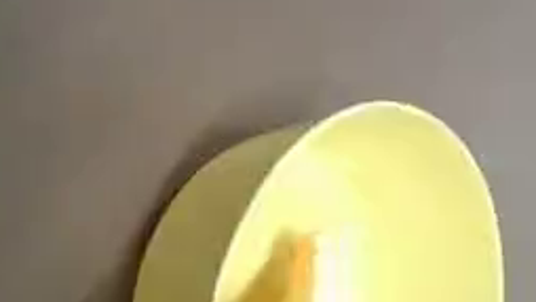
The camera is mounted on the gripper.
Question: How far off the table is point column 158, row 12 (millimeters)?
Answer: 0

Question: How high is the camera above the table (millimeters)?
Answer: 175

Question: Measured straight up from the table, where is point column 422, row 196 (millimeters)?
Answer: 30

